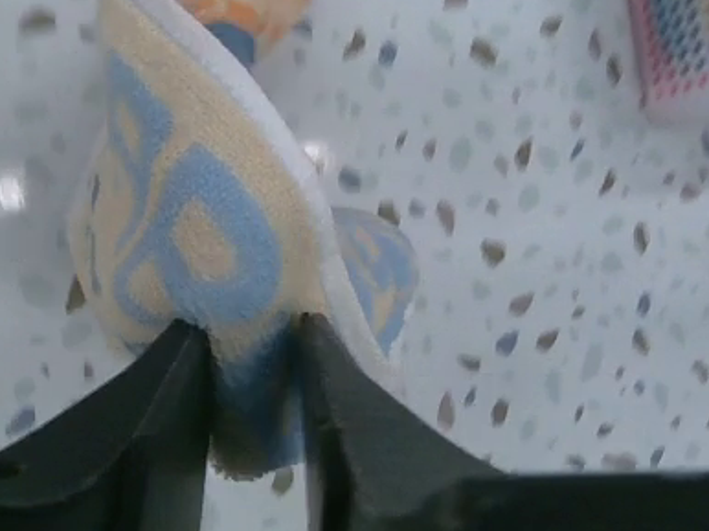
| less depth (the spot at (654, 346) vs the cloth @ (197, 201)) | the cloth @ (197, 201) |
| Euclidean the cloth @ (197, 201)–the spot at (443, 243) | 32.2 centimetres |
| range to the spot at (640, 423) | 51.2 centimetres |
